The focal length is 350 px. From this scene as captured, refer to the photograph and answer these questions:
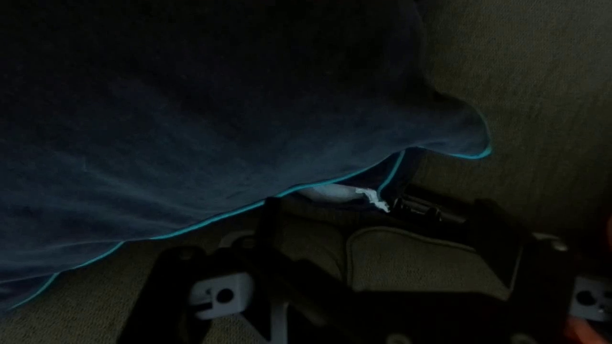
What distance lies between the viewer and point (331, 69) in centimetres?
16.5

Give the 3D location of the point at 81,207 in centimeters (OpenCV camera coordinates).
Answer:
(-12.5, 1.9, 19.3)

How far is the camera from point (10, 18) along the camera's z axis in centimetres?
14.9

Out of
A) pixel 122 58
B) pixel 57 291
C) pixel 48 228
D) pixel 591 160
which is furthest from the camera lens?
pixel 591 160

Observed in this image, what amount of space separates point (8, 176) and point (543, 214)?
0.507m

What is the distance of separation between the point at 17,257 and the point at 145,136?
0.125 m

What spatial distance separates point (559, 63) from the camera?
37.9 centimetres

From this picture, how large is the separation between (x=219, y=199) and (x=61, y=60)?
0.101 metres

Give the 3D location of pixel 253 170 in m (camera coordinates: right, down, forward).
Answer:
(-0.029, -0.002, 0.187)

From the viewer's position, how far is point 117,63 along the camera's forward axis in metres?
0.158

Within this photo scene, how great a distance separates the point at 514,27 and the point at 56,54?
1.361 feet

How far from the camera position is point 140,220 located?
209 millimetres

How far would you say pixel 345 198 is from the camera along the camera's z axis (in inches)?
13.52

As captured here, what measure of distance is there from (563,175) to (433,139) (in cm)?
32.9

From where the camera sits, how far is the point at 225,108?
16.7cm

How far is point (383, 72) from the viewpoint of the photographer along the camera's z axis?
17.0 centimetres

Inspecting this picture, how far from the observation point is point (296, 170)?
0.628 ft

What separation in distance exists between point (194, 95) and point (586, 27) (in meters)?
0.412

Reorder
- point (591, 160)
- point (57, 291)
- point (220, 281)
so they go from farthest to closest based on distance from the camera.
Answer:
1. point (591, 160)
2. point (57, 291)
3. point (220, 281)

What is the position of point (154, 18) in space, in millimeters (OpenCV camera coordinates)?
(-67, -68, 153)

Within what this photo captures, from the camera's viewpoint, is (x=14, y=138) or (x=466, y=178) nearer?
(x=14, y=138)

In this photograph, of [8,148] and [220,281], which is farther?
[8,148]

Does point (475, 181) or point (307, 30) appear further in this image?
point (475, 181)
